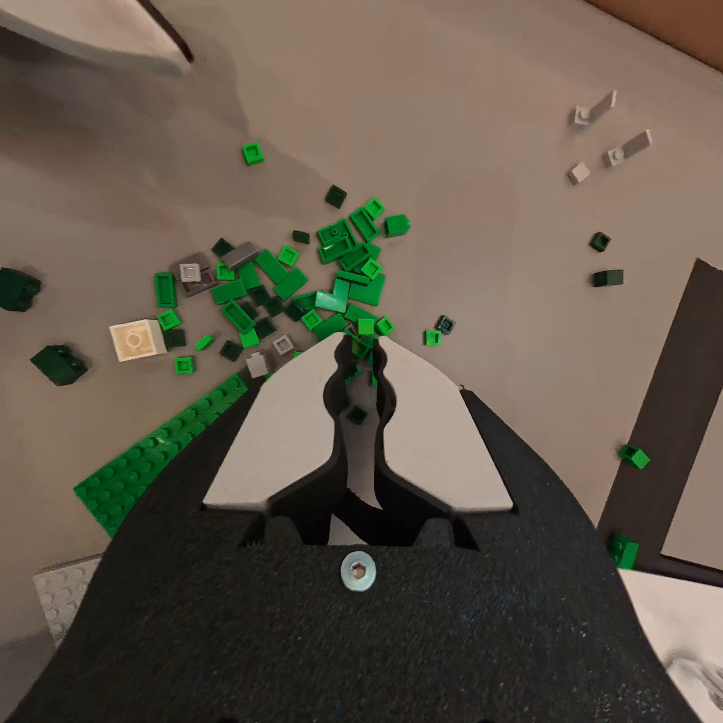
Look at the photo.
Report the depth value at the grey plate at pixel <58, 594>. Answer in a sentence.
The range from the camera to the grey plate at pixel <58, 594> is 14.8 centimetres.
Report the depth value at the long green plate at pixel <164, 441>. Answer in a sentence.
The range from the camera to the long green plate at pixel <164, 441> is 14.4 centimetres.
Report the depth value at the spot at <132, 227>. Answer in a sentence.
The range from the camera to the spot at <132, 227> is 14.2 centimetres.
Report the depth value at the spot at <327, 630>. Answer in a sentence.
The range from the camera to the spot at <327, 630> is 4.3 centimetres.
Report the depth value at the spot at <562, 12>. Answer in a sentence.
The range from the camera to the spot at <562, 12> is 15.6 centimetres.
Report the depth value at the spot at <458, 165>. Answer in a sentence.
The range from the camera to the spot at <458, 165> is 15.6 centimetres.
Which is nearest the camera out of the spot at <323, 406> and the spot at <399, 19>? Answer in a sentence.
Of the spot at <399, 19> and the spot at <323, 406>, the one nearer the lens is the spot at <323, 406>.
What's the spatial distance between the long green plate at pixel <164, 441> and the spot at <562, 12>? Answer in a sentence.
The spot at <562, 12> lies at a distance from the long green plate at pixel <164, 441> of about 29.3 centimetres.
